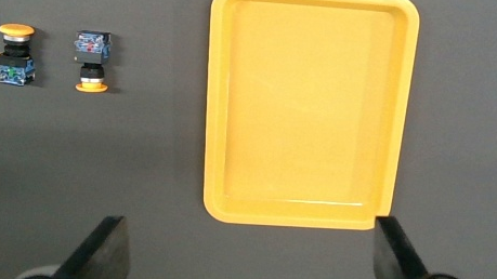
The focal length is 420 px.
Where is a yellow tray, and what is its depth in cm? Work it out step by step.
Position in the image: (309, 71)
Edges: (208, 100), (403, 114)
Apparent span = √((403 - 208)² + (114 - 100)²) = 196 px
True span ≈ 26.1 cm
Distance from the camera = focal length · true span / apparent span = 420 · 26.1 / 196 = 55.9 cm
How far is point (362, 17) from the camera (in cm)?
55.5
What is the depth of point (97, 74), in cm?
54.6
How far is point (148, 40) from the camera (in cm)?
56.1
